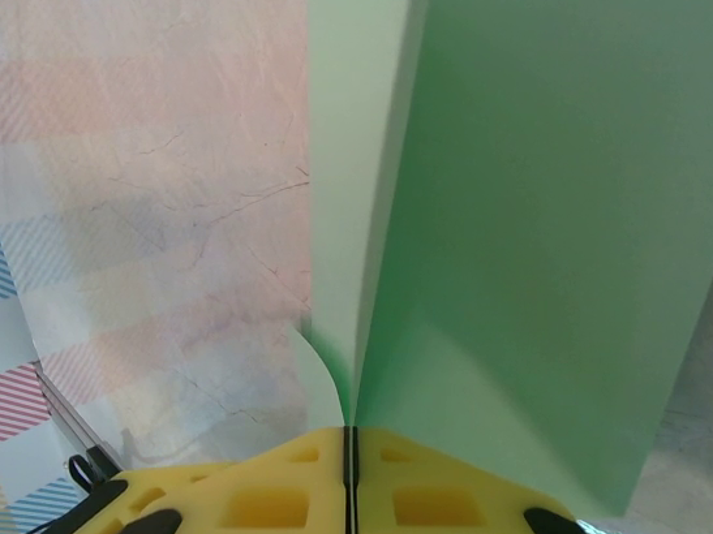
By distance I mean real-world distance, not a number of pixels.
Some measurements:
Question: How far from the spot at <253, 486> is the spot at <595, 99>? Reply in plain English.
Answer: ~0.077 meters

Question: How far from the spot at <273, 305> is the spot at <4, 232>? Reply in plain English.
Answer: ~0.463 meters

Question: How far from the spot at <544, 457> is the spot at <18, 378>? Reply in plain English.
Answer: ~0.679 meters

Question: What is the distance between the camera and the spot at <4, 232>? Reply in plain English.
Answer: The spot at <4, 232> sits about 0.497 meters away.

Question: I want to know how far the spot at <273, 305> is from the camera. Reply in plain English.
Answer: It's 0.169 meters away.

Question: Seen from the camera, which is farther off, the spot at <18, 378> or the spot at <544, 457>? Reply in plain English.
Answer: It would be the spot at <18, 378>.

